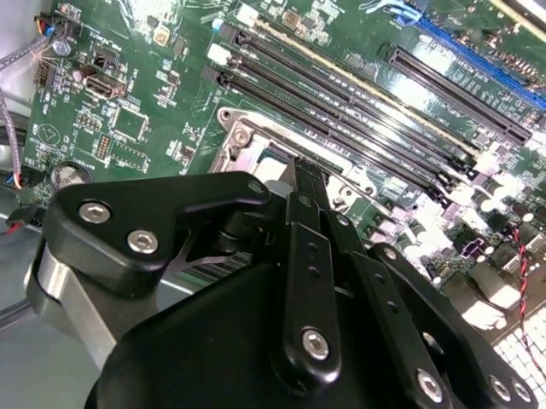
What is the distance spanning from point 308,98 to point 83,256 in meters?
0.14

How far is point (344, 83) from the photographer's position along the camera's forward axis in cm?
17.3

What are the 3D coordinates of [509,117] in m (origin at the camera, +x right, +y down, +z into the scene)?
(0.129, -0.046, 0.181)

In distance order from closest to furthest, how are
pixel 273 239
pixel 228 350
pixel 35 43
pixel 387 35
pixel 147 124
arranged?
pixel 228 350 → pixel 273 239 → pixel 35 43 → pixel 387 35 → pixel 147 124

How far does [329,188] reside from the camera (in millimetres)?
196

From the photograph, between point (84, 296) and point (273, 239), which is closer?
point (84, 296)

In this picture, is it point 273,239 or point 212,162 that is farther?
point 212,162

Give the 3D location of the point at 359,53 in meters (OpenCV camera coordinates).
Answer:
(0.043, -0.074, 0.167)

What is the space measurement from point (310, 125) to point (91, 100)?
11.9 cm

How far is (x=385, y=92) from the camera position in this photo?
17.5 centimetres

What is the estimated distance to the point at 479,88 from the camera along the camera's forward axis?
0.571 ft

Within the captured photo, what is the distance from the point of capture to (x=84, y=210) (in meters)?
0.07

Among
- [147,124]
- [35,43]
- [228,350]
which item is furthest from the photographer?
[147,124]

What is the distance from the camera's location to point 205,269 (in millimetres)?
231

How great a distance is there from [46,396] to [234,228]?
0.12m

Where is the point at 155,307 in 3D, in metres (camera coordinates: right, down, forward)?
(-0.025, 0.023, 0.073)

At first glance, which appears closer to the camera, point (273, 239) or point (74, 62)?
point (273, 239)

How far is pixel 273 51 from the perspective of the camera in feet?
0.54

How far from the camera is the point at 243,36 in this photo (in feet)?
0.50

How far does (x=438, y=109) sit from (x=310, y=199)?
0.10m

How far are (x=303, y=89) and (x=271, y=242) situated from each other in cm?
9.9

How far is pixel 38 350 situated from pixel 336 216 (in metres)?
0.15

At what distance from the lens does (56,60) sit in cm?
17.1
